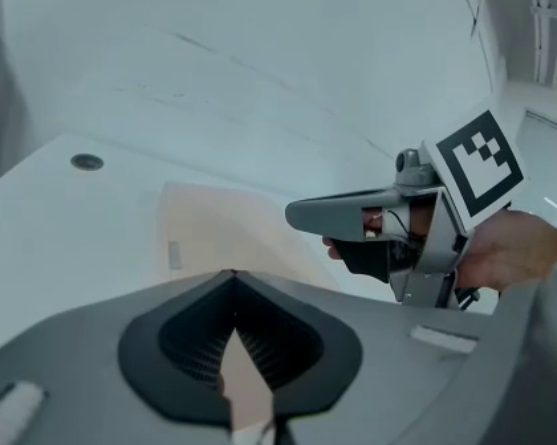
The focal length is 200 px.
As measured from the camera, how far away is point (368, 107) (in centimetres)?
63.7

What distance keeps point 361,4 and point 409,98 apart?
1.480 ft

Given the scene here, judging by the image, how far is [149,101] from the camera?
0.341m

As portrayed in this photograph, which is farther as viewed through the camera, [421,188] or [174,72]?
[174,72]

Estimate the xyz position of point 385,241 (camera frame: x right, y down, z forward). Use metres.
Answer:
(0.099, 0.020, 0.186)

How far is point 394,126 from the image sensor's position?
2.487ft

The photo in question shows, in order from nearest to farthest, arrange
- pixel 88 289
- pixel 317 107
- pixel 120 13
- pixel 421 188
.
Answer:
pixel 421 188
pixel 88 289
pixel 120 13
pixel 317 107

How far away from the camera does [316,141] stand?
0.626 metres

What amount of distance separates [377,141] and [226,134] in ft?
2.040

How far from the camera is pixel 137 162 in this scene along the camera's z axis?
37.1 centimetres

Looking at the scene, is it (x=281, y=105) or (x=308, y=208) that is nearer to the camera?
(x=308, y=208)

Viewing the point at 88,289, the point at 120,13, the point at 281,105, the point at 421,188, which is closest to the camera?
the point at 421,188

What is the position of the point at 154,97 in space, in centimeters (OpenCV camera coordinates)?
(-28.1, -28.4, 34.2)

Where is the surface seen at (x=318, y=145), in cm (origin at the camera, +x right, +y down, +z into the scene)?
(14.2, -25.3, 64.1)

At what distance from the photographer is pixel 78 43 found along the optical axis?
0.581 ft

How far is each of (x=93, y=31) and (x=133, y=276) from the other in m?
0.512

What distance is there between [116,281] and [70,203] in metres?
0.150

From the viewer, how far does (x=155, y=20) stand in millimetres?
232

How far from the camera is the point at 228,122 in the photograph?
0.465 meters

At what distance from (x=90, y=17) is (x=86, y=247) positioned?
19.07 inches

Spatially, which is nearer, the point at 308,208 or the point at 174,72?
the point at 308,208

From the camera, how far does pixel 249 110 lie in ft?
1.538

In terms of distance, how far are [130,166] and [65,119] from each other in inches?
8.90
